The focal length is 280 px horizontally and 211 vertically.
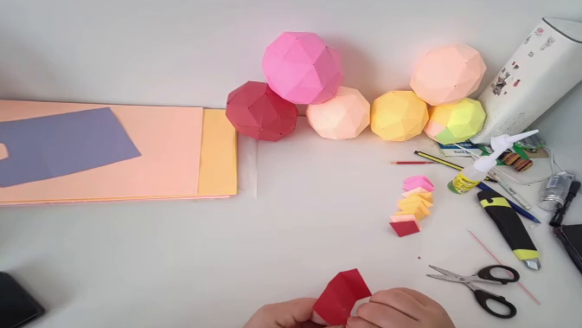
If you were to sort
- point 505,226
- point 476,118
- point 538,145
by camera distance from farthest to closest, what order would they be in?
point 538,145, point 476,118, point 505,226

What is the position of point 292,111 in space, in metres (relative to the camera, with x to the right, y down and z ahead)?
(0.008, -0.087, 0.418)

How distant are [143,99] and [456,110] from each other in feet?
1.515

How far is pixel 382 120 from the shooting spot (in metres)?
0.427

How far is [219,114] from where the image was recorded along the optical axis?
49.5 centimetres

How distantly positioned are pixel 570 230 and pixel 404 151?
31.7 cm

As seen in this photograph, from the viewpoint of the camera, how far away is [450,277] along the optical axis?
269mm

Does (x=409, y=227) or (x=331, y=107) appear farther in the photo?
(x=331, y=107)

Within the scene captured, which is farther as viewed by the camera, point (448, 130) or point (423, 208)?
point (448, 130)

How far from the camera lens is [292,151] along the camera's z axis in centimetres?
44.6

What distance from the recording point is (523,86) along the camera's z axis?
1.235ft

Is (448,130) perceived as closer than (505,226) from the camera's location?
No

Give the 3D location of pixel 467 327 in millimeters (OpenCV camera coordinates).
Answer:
(184, 227, 218)

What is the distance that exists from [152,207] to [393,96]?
0.372m

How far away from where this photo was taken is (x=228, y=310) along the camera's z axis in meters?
0.258

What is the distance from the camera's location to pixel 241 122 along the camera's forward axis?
0.414 meters

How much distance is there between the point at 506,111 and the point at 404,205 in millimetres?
260

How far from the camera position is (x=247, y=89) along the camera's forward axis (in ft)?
1.351

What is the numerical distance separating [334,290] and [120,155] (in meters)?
0.354

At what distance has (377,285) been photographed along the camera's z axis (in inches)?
10.55

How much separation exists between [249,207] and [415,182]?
233 millimetres

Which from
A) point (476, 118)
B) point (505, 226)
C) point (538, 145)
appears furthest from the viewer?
point (538, 145)

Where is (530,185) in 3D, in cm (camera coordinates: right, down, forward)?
(39.7, 3.8, 39.4)
